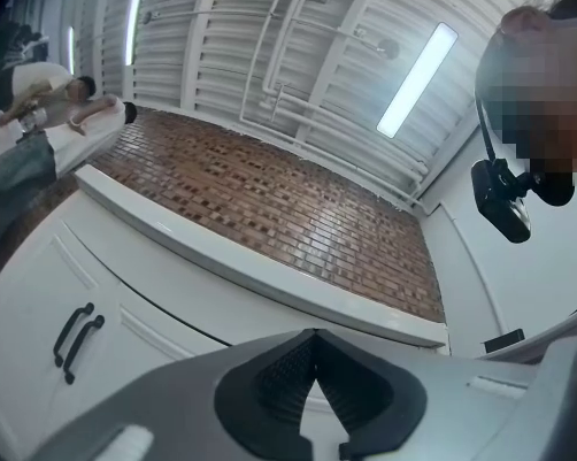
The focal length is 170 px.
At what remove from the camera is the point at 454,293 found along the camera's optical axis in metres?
0.94

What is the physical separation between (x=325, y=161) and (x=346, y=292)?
1950 millimetres

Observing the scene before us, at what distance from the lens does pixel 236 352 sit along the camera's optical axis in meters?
0.07

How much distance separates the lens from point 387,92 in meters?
1.53

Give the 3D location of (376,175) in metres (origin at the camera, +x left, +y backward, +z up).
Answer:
(-1.144, -2.087, 0.760)

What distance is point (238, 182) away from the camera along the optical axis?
4.265ft

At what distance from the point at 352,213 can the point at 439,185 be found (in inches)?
52.42

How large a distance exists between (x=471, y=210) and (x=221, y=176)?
7.087 ft

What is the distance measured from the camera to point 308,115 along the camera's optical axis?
1.86 metres

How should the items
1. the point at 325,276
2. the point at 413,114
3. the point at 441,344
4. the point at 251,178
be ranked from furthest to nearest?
the point at 413,114 → the point at 251,178 → the point at 325,276 → the point at 441,344

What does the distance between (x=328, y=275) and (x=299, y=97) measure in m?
2.14

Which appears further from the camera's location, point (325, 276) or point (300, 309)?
point (325, 276)

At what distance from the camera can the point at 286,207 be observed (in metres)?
1.25

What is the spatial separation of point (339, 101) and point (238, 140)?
49.75 inches

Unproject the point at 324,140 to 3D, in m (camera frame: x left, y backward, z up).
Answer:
(-0.433, -2.082, 1.157)

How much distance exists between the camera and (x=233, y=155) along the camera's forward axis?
5.100 ft

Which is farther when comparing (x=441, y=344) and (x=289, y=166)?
(x=289, y=166)

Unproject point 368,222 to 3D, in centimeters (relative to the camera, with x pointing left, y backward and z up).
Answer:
(-69.9, -142.6, 8.0)

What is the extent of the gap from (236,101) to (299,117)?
100.6cm

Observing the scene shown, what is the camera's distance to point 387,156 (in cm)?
182.0

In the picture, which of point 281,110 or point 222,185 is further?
point 281,110

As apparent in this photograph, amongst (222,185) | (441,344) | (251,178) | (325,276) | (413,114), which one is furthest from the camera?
(413,114)

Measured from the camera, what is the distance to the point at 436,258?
130.3cm
